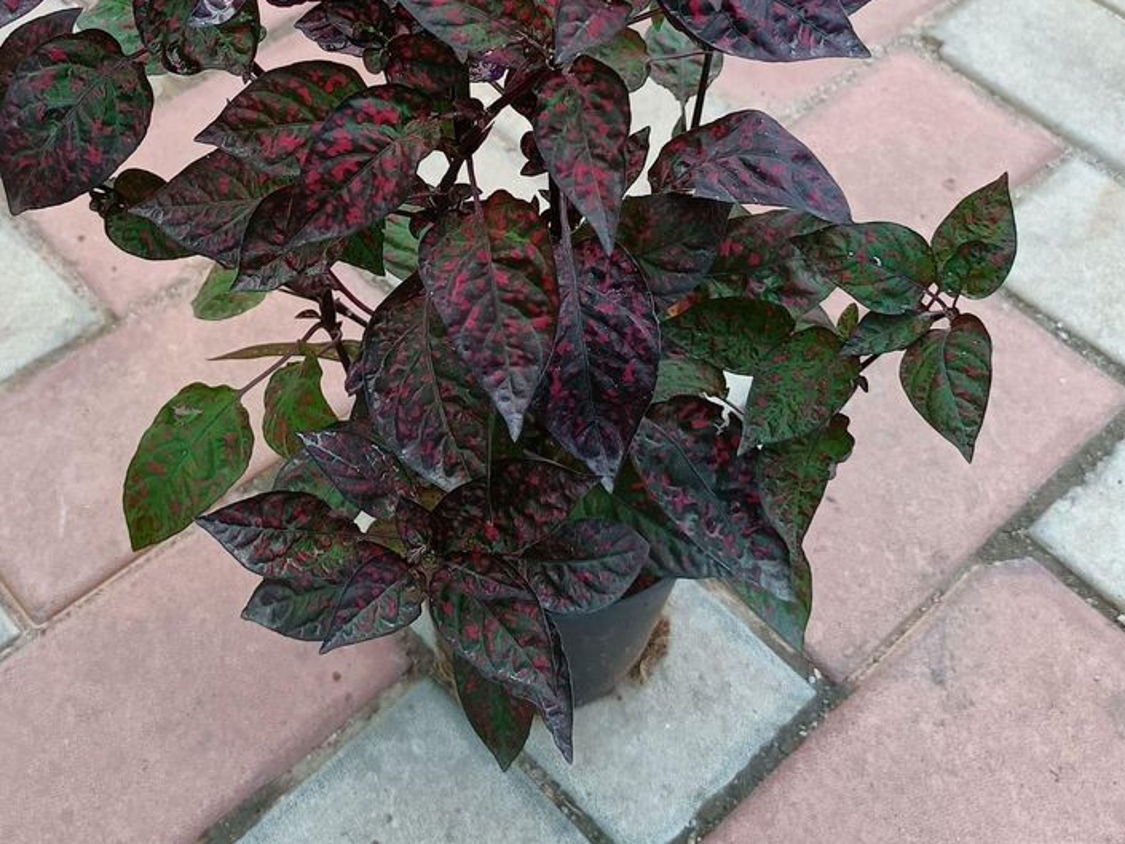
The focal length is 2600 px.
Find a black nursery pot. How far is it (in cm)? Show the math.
Location: (610, 640)
Opposite edges: (572, 682), (669, 578)
Span in pixels = √((669 - 572)² + (682 - 578)²) = 142 px
Real span ≈ 5.4 cm
Depth = focal length × real span / span in pixels = 2600 × 5.4 / 142 = 98.9 cm
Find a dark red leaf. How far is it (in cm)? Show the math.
Location: (495, 295)
Opposite edges: (482, 200), (521, 433)
Span in pixels = √((521 - 482)² + (433 - 200)²) = 236 px
Real span ≈ 6.8 cm
Depth = focal length × real span / span in pixels = 2600 × 6.8 / 236 = 74.9 cm
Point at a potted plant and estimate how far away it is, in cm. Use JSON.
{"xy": [394, 117], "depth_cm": 75.9}
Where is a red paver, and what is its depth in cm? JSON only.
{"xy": [90, 437], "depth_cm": 115.9}
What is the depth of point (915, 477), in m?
1.141
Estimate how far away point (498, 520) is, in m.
0.847
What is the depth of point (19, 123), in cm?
79.6
